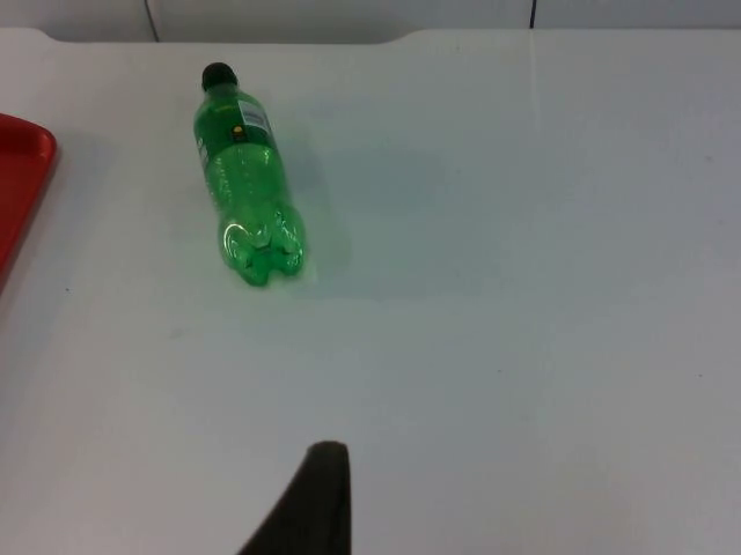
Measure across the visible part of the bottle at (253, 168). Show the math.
Physical span ≈ 5.6 cm
Opposite edges: (207, 184), (280, 160)
Apparent span = sqrt((280 - 207)^2 + (184 - 160)^2) = 77 px
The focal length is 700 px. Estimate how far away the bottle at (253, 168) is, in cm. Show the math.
Depth = focal length * physical span / apparent span = 700 * 5.6 / 77 = 50.9 cm
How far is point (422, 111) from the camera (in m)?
0.643
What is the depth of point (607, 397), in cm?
44.6
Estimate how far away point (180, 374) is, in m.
0.471
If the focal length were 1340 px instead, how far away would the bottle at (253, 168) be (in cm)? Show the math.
Depth = focal length * physical span / apparent span = 1340 * 5.6 / 77 = 97.5 cm
